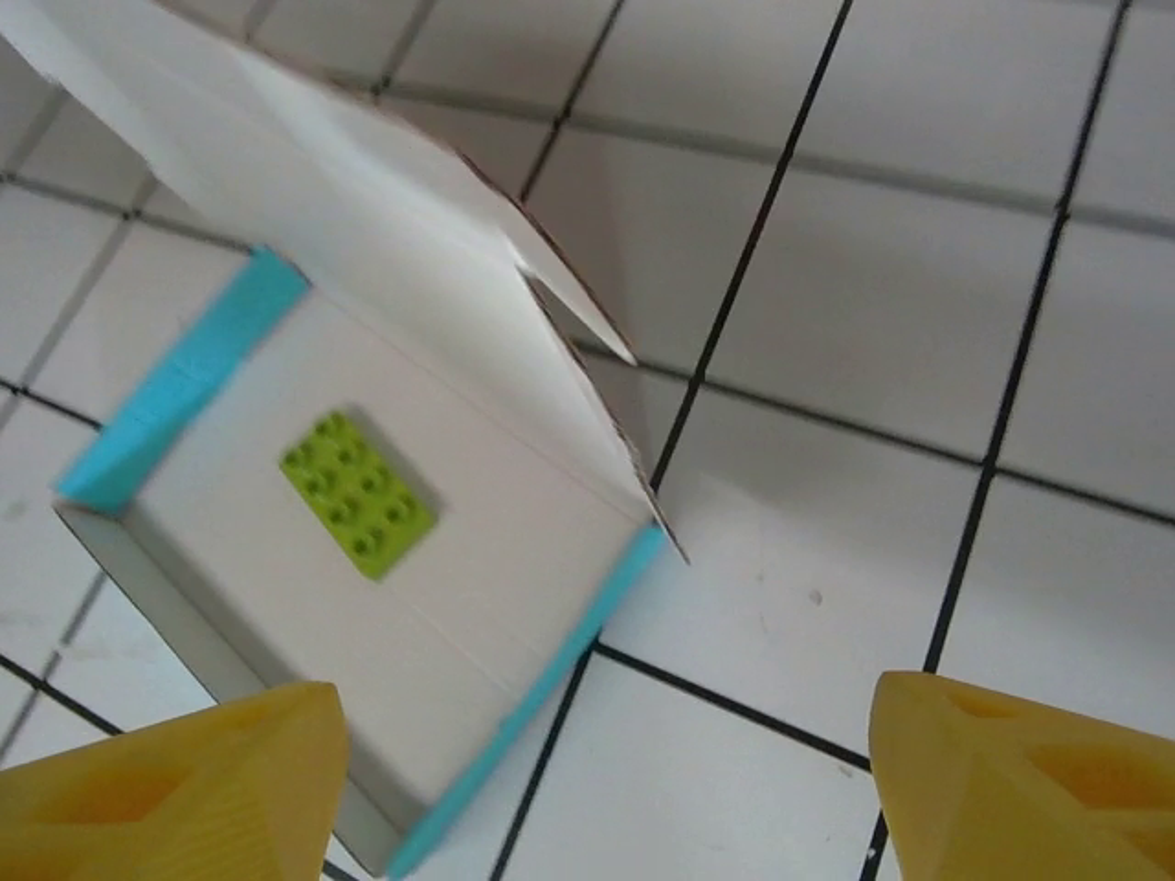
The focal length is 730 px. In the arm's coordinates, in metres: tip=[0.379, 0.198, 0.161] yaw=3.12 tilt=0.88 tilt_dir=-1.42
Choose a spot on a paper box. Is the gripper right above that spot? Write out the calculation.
Paper box: at (410, 652)
Where the gripper would land: (698, 736)
Gap right in the image ~ -0.099 m
Gap up in the image ~ 0.030 m
Image right, in the arm's axes = (cos(yaw), sin(yaw)) = (cos(3.12), sin(3.12)) = (-1.000, 0.022)
Image up, in the arm's axes = (-sin(yaw), cos(yaw)) = (-0.022, -1.000)
Move = gap right * image right + gap up * image up = -0.099 * (-1.000, 0.022) + 0.030 * (-0.022, -1.000) = (0.098, -0.032) m
Target = tip + move = (0.379, 0.198) + (0.098, -0.032) = (0.477, 0.166) m
Distance to move = sqrt(0.098**2 + (-0.032)**2) = 0.103 m
Lined up (within 0.02 m)? 0.103 >= 0.02, so no
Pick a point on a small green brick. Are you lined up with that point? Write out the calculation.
Small green brick: at (364, 505)
Where the gripper would land: (698, 736)
Gap right in the image ~ -0.116 m
Gap up in the image ~ 0.082 m
Image right, in the arm's axes = (cos(yaw), sin(yaw)) = (cos(3.12), sin(3.12)) = (-1.000, 0.022)
Image up, in the arm's axes = (-sin(yaw), cos(yaw)) = (-0.022, -1.000)
Move = gap right * image right + gap up * image up = -0.116 * (-1.000, 0.022) + 0.082 * (-0.022, -1.000) = (0.114, -0.085) m
Target = tip + move = (0.379, 0.198) + (0.114, -0.085) = (0.493, 0.113) m
Distance to move = sqrt(0.114**2 + (-0.085)**2) = 0.142 m
Lined up (within 0.02 m)? 0.142 >= 0.02, so no
